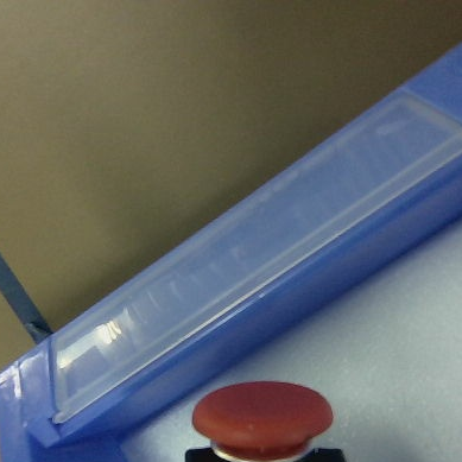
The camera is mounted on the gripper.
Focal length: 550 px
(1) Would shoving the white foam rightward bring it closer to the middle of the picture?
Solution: No
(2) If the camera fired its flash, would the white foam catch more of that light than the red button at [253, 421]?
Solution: No
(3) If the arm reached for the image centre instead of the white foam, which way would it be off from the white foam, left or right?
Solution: Left
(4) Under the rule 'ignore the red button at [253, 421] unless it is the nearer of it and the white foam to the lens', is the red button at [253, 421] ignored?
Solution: No
